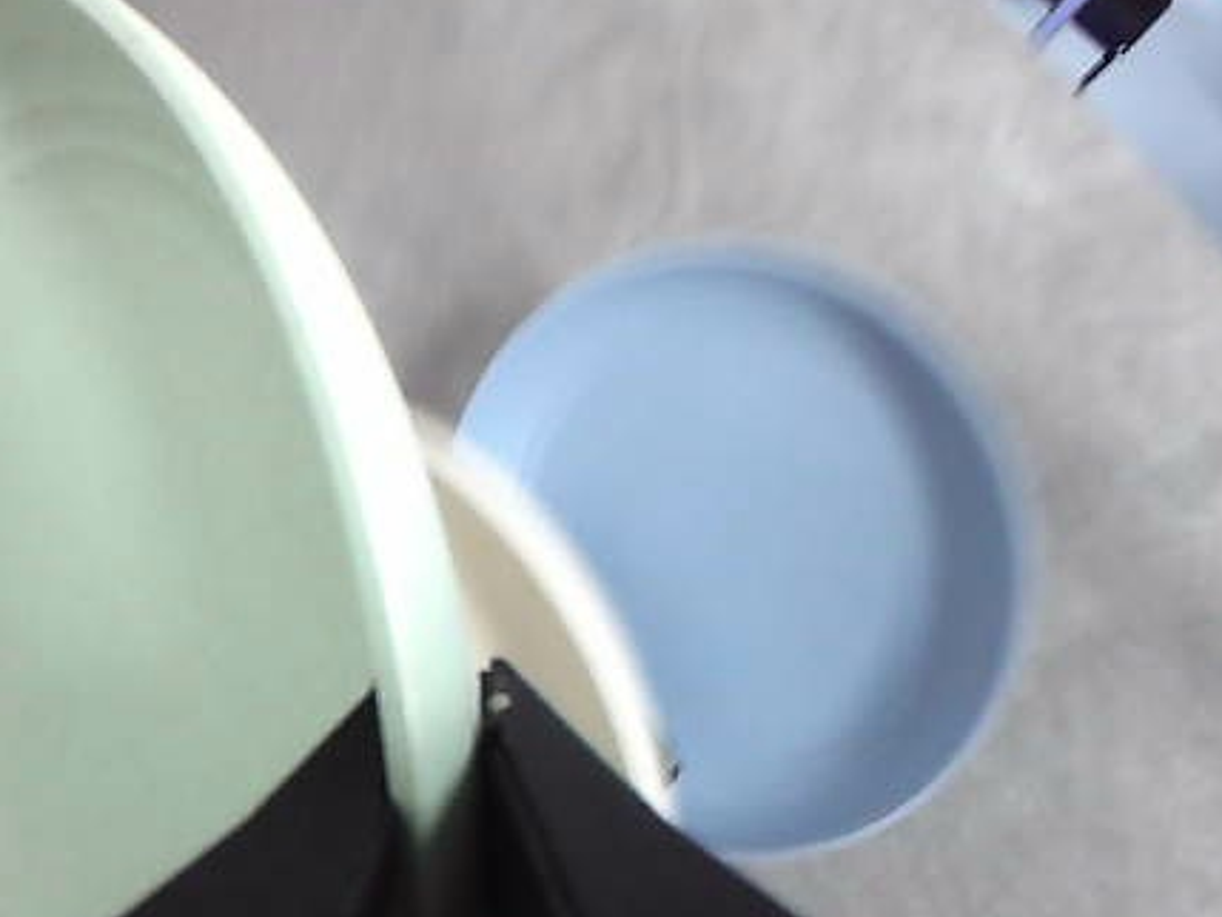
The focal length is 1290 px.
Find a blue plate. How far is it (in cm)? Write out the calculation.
Pixel: (776, 471)
Opposite edges: (633, 259), (930, 788)
Span in pixels = √((930 - 633)² + (788 - 259)²) = 607 px
Real span ≈ 18.8 cm
Depth = focal length × real span / span in pixels = 1290 × 18.8 / 607 = 40.0 cm
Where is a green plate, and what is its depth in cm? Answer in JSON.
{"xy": [66, 533], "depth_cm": 18.0}
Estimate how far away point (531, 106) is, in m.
0.64
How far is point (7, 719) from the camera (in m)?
0.19
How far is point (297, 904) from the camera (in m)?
0.08
